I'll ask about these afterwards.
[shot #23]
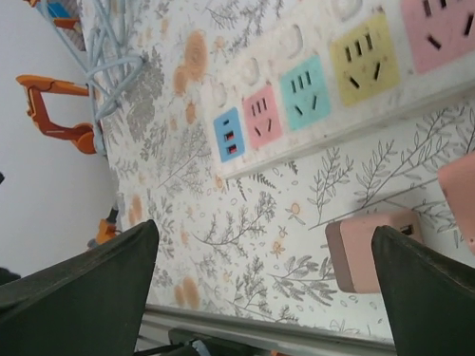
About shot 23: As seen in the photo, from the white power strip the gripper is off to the left.
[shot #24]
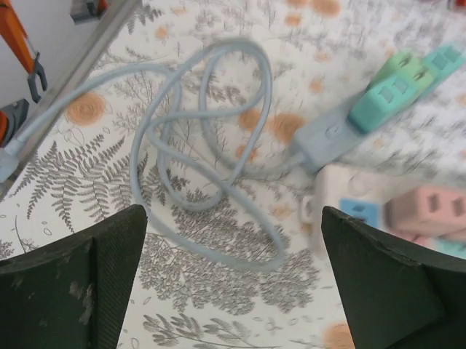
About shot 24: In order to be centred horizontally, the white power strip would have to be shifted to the left.
